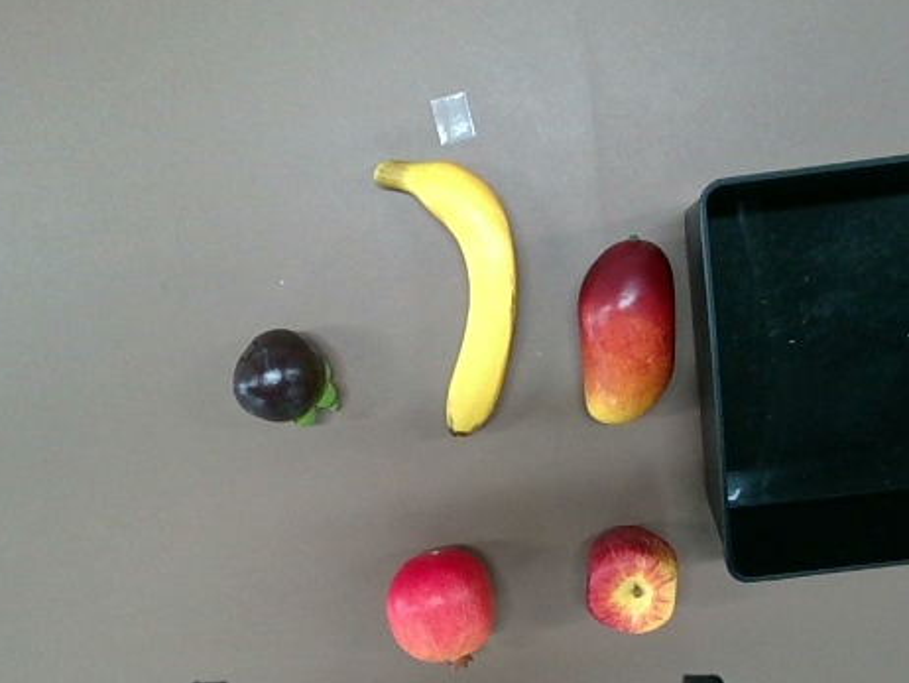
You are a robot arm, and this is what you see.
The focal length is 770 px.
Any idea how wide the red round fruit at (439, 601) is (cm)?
7.5cm
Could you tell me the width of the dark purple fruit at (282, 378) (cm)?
I'd say 6.0cm.
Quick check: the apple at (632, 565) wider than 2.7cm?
yes
